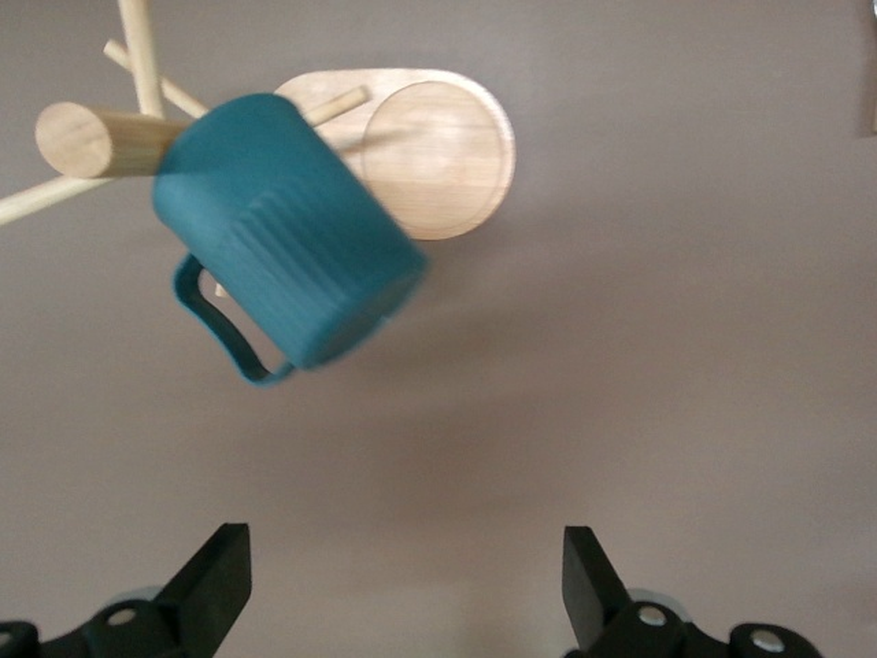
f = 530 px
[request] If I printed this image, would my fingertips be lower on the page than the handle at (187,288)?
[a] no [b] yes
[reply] [b]
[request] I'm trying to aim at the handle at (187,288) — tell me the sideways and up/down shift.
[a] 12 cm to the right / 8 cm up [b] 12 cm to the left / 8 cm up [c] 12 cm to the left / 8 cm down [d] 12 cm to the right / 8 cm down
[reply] [b]
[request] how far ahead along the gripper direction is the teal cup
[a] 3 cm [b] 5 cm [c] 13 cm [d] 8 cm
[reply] [b]
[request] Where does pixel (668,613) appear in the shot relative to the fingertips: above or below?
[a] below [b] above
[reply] [a]
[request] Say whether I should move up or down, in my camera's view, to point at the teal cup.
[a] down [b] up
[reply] [b]
